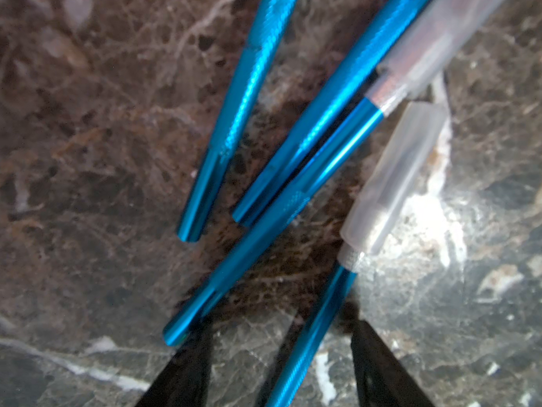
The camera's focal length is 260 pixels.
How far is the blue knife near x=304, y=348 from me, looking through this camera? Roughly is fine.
around 10 centimetres
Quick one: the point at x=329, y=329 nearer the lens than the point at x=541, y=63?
no
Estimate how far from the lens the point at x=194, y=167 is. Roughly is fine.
around 8 centimetres
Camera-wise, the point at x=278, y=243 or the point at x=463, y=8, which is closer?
the point at x=463, y=8
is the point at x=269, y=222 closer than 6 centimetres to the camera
no
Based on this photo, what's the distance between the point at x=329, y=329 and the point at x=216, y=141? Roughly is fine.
around 8 centimetres
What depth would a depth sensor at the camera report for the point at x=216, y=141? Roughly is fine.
around 7 centimetres
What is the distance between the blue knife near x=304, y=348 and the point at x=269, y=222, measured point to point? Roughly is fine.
around 5 centimetres
